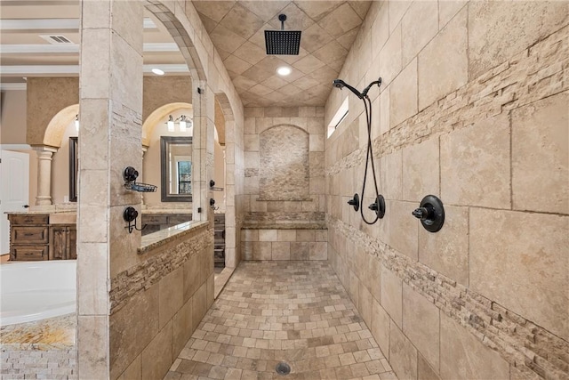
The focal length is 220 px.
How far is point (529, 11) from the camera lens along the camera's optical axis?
26.6 inches

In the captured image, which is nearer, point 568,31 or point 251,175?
point 568,31

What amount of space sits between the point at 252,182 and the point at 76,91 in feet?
11.3

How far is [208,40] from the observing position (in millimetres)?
2213

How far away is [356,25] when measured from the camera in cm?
207

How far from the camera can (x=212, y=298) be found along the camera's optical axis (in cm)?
237

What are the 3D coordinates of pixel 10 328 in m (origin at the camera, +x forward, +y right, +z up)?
(1.17, -1.47, -0.74)

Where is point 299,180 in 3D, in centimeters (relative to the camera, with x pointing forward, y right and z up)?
(427, 29, 19)

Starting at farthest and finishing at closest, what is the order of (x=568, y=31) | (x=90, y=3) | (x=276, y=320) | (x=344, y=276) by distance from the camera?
(x=344, y=276) > (x=276, y=320) > (x=90, y=3) > (x=568, y=31)

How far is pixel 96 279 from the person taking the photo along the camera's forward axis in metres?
1.03

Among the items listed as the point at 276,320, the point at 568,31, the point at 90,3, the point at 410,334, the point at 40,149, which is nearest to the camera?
the point at 568,31

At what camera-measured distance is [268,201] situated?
4277 mm

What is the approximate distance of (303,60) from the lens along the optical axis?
2627 millimetres

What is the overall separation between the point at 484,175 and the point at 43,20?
4.62 m

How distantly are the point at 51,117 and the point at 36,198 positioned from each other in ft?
5.06

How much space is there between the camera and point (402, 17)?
1355 millimetres

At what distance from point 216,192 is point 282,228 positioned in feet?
4.59

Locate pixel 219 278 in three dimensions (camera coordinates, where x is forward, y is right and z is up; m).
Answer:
(3.00, -0.90, -1.21)

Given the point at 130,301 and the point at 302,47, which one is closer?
the point at 130,301

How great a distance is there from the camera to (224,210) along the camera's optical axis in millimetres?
3777

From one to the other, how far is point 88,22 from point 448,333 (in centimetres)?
221

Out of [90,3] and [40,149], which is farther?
[40,149]

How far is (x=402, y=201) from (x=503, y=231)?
62cm
